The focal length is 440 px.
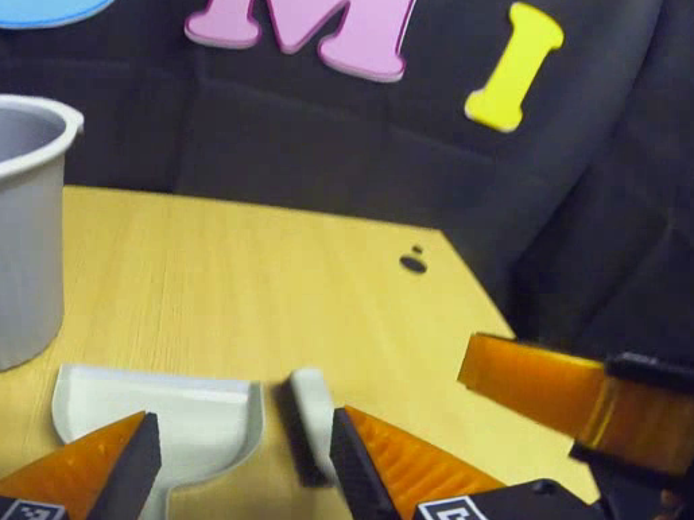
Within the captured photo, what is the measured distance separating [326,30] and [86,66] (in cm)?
25.9

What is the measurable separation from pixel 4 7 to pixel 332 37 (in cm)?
34.9

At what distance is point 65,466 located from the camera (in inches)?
3.27

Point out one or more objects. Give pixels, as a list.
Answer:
- wooden table [210,275]
- white small broom [307,403]
- white dustpan [197,416]

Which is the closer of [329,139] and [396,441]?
[396,441]

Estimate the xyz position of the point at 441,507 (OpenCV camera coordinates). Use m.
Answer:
(0.024, 0.058, 0.077)

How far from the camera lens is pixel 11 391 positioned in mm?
219

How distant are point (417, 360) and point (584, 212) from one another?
0.477 m

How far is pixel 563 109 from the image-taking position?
548mm

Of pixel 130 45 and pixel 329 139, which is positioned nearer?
pixel 130 45

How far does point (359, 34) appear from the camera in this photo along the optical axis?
41.8 centimetres

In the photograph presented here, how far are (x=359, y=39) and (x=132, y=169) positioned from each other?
31.7 centimetres

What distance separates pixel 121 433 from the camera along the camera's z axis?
0.110 m

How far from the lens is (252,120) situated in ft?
1.522

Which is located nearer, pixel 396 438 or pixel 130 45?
pixel 396 438

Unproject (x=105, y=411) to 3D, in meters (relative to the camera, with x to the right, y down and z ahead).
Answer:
(-0.153, 0.116, 0.235)

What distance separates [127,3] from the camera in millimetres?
313

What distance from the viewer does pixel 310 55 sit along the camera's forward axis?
16.74 inches
